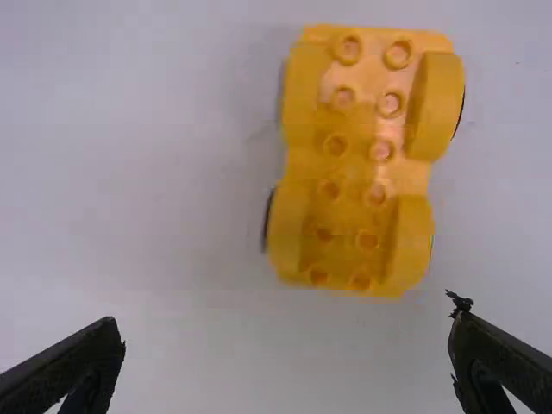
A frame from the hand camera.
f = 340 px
- range to the wheel at 435,103: 0.106 meters
- Distance (the point at 479,116, the wheel at 435,103): 0.041 meters
- the point at 410,324 → the point at 197,216 length: 0.112 meters
- est. distance the point at 489,15 to the point at 235,83: 0.102 meters
